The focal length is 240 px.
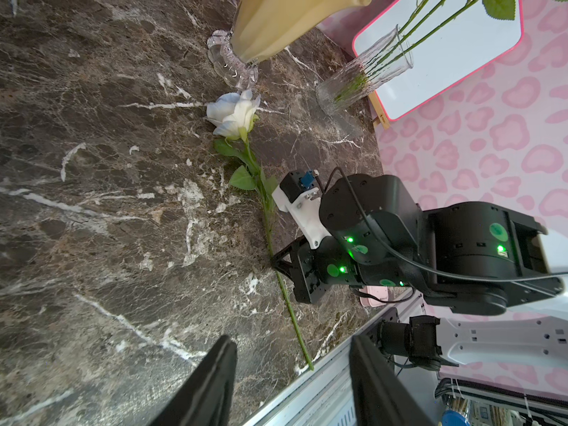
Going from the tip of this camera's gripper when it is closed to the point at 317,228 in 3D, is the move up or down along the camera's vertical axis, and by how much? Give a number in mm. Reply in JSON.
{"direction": "up", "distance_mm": 33}

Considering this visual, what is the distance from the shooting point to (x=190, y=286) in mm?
290

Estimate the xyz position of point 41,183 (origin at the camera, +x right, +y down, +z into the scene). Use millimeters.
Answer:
(-215, -25, 221)

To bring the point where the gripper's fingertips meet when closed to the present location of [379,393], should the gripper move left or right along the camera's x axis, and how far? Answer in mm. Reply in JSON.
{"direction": "right", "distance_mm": 23}

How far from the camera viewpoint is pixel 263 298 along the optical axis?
355 millimetres

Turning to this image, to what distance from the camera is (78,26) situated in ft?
0.86

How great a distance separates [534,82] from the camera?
1.887 ft

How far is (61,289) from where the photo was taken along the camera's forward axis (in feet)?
0.71

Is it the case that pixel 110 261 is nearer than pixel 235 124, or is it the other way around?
pixel 110 261

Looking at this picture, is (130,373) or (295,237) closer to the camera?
(130,373)

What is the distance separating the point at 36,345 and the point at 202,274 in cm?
14.5

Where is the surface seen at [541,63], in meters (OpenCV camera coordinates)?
(0.641, -0.347, 0.564)

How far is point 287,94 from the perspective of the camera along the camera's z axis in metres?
0.49

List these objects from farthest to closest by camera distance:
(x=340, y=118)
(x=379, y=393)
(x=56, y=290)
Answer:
(x=340, y=118)
(x=56, y=290)
(x=379, y=393)

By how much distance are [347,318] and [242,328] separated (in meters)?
0.25

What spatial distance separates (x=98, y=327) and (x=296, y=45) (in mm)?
594

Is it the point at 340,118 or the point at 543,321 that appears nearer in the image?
the point at 543,321

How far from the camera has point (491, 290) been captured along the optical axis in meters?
0.17

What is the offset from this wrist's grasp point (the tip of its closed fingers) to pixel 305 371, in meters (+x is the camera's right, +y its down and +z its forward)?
(0.032, 0.189, 0.288)

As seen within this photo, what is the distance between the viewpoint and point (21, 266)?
203 mm

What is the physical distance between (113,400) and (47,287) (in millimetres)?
112

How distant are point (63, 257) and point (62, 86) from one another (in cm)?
15.8

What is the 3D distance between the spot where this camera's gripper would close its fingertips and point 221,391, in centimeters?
3.6

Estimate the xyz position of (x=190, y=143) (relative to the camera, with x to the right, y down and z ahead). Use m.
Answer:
(-0.124, -0.087, 0.324)

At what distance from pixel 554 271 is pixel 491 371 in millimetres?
726

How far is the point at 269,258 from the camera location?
376 mm

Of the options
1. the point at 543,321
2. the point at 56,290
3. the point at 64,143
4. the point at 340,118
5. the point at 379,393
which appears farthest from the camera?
the point at 340,118
